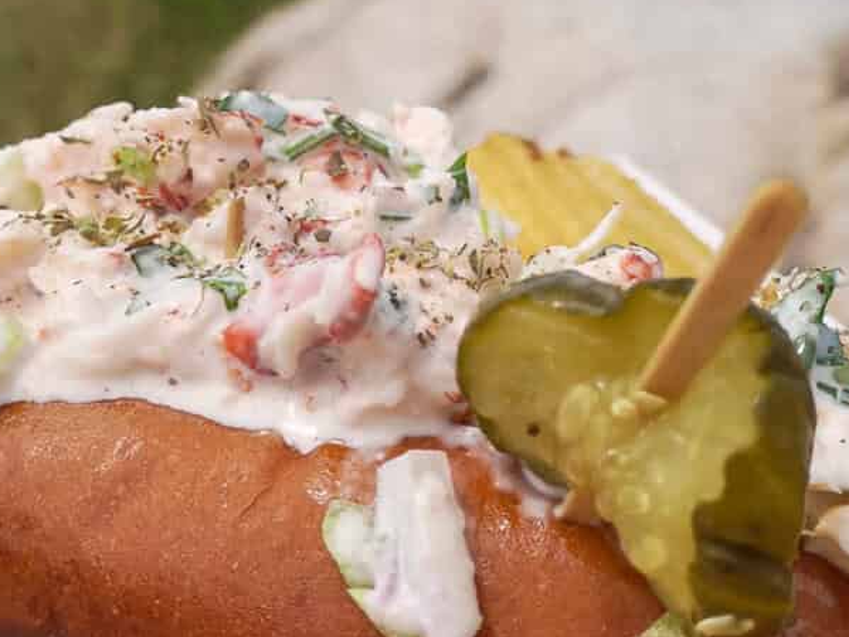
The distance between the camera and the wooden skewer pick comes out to 24.3 centimetres.
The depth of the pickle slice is 26.1 centimetres.
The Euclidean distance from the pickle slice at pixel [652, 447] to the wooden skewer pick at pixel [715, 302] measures 2.4 centimetres.
